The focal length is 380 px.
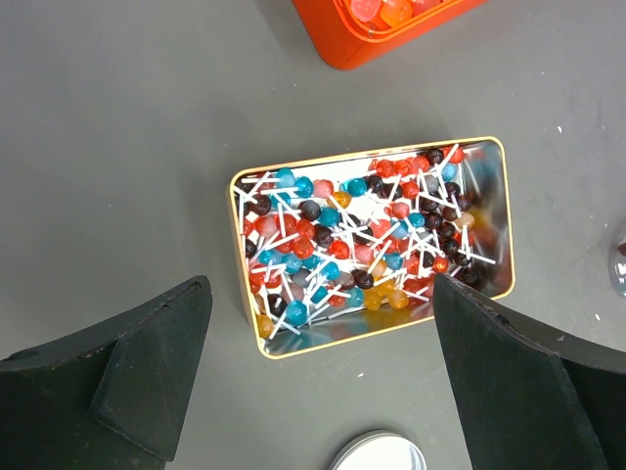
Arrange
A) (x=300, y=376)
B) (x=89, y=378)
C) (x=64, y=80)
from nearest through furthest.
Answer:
(x=89, y=378), (x=64, y=80), (x=300, y=376)

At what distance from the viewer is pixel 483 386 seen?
10.2 centimetres

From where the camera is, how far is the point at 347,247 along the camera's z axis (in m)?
0.28

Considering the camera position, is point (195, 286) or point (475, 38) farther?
point (475, 38)

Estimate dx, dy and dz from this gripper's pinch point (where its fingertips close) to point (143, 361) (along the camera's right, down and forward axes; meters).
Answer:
(-0.044, 0.012, -0.055)

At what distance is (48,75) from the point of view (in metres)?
0.23

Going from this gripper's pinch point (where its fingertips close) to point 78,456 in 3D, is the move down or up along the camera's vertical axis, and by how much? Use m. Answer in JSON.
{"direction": "down", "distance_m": 0.024}

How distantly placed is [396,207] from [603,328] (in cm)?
26.7

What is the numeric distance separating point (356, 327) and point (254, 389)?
0.09 meters

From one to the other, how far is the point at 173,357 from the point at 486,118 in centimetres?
30.5

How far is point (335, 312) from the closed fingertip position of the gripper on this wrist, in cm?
13.8

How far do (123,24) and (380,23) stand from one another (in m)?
0.17

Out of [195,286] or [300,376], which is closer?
[195,286]

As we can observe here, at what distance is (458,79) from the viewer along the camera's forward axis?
30.7 centimetres

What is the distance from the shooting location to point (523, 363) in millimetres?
81

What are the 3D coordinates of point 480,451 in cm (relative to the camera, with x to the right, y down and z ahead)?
(4.5, 5.9, 10.4)

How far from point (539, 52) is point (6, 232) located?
0.42 metres

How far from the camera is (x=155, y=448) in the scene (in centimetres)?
10.1

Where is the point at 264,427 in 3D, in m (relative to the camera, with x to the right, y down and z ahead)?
(-0.040, 0.143, 0.284)

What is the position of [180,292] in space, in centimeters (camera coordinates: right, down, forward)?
(-4.4, 1.8, 12.3)

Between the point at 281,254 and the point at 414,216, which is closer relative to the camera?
the point at 281,254

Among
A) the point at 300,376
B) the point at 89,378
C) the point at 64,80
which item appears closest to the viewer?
the point at 89,378

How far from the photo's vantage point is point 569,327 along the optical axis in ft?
1.19

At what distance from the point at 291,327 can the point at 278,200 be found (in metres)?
0.09

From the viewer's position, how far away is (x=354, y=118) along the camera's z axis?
284 mm

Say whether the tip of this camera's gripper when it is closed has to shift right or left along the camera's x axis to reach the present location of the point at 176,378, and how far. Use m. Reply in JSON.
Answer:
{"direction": "left", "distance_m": 0.044}

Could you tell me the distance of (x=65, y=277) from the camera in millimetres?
239
